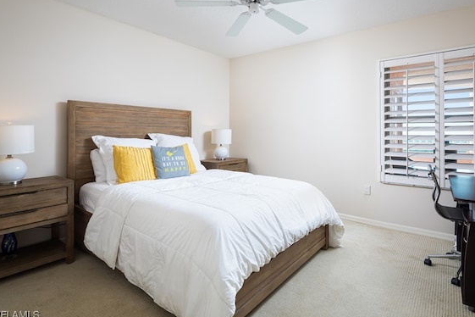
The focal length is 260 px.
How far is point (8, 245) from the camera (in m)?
2.350
